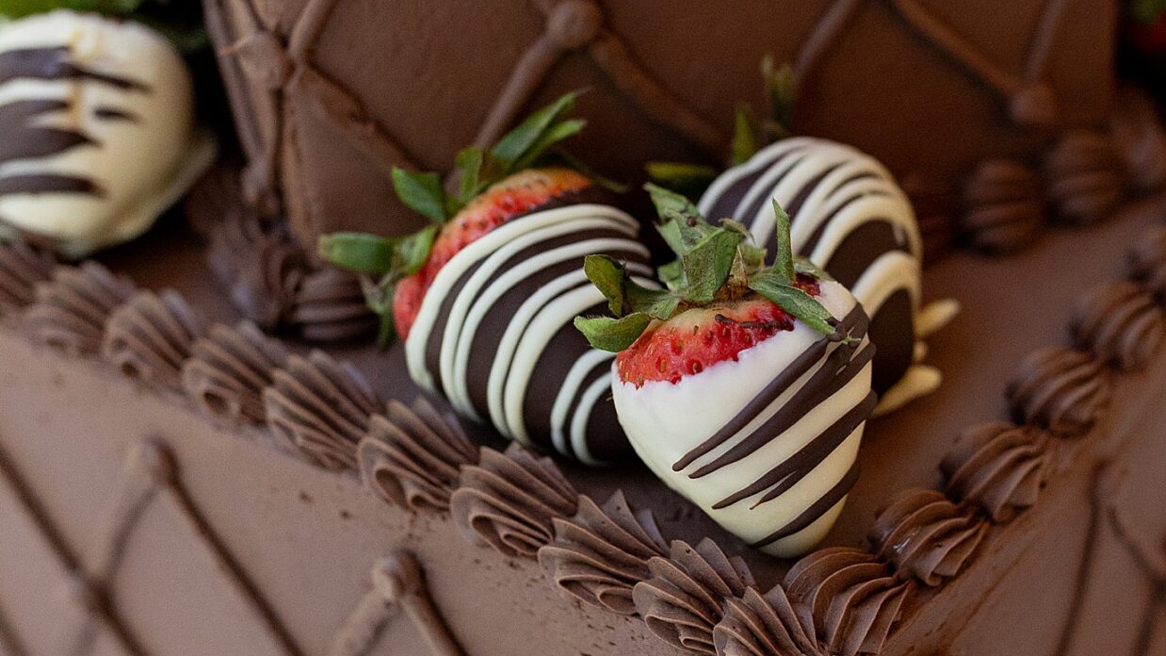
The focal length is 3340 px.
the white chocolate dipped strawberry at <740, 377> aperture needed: 33 millimeters
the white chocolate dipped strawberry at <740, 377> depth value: 423 millimeters
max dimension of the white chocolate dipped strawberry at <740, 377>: 49 millimeters
